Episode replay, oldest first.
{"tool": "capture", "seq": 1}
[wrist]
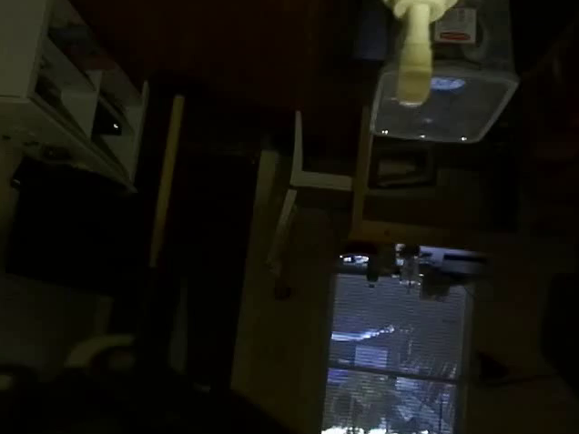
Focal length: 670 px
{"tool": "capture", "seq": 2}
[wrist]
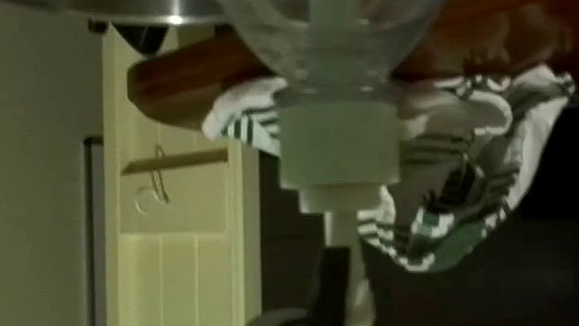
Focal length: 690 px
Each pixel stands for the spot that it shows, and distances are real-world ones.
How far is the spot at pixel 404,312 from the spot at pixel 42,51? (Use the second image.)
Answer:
About 1.68 m.
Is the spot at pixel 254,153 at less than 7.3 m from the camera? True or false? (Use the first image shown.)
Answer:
true
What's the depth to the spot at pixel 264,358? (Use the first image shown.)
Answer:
Around 3.99 m.
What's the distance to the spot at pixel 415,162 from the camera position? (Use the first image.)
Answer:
The depth is 3.96 m.
